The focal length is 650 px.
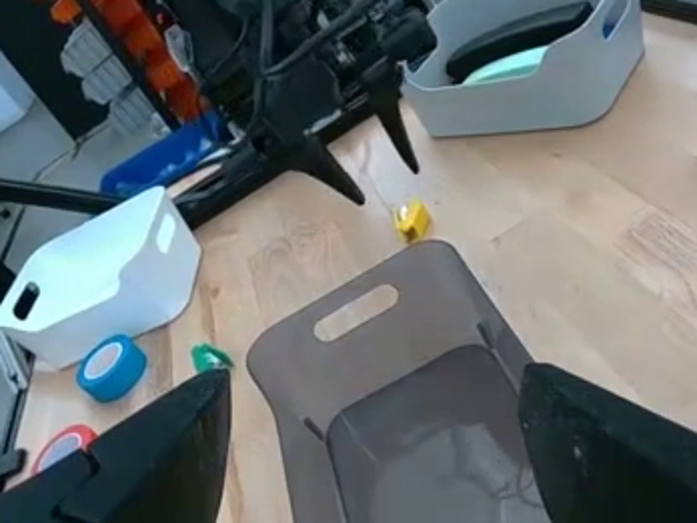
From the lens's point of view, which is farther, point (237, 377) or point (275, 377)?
point (237, 377)

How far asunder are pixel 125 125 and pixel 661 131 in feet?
8.563

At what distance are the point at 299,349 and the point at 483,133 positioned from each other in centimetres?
30.2

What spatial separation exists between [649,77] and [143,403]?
501mm

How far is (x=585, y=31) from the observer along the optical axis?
0.495 m

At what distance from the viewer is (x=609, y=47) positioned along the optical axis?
1.682 feet

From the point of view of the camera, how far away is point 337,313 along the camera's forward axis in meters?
0.405

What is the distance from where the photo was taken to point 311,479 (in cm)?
37.1

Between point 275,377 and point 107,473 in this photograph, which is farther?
point 275,377

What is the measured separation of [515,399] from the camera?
1.222 feet

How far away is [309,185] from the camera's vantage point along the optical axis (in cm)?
70.0

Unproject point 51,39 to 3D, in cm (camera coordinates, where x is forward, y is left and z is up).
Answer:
(419.8, 197.0, 146.8)

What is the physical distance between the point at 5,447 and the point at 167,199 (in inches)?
11.35

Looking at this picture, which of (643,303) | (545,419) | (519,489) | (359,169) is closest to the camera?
(545,419)

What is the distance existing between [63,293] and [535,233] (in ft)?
1.652

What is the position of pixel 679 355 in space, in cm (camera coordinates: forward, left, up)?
(34.7, -17.2, -4.9)

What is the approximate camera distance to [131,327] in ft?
2.039

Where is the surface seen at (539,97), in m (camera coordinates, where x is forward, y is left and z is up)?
(0.543, -0.155, 0.134)

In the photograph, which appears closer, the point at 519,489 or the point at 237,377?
the point at 519,489

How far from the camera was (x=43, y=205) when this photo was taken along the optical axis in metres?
0.701

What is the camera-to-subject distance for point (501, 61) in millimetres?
596

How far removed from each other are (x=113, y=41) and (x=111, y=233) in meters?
2.086

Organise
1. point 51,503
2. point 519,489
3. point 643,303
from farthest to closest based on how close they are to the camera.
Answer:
point 643,303, point 519,489, point 51,503
